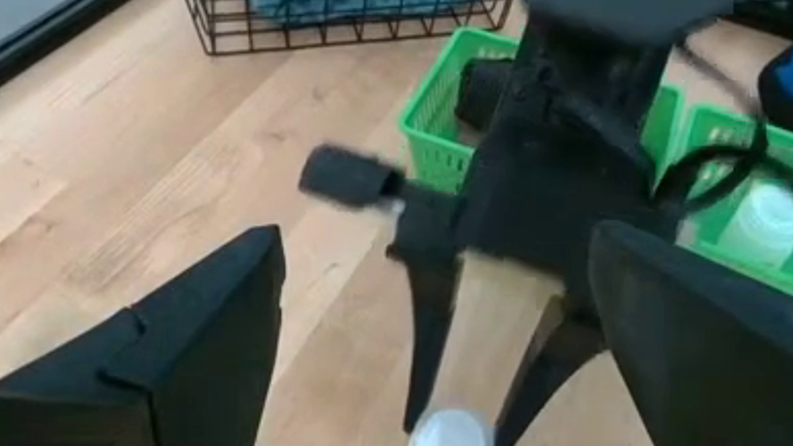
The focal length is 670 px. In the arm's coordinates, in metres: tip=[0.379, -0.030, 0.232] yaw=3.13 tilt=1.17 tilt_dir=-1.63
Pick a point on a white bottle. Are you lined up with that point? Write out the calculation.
White bottle: pixel (765, 223)
Going straight down, the gripper lands: below the picture
Error right in the picture ≈ 0.211 m
Error up in the picture ≈ 0.153 m
Picture right, in the arm's axes = (cos(yaw), sin(yaw)) = (cos(3.13), sin(3.13)) = (-1.000, 0.012)
Picture up, in the arm's axes = (-sin(yaw), cos(yaw)) = (-0.012, -1.000)
Move = error right × picture right + error up × picture up = 0.211 × (-1.000, 0.012) + 0.153 × (-0.012, -1.000) = (-0.213, -0.150) m
Target = tip + move = (0.379, -0.030) + (-0.213, -0.150) = (0.166, -0.180) m
Distance to move = √((-0.213)² + (-0.150)²) = 0.261 m
Lined up (within 0.02 m)? 0.261 ≥ 0.02, so no
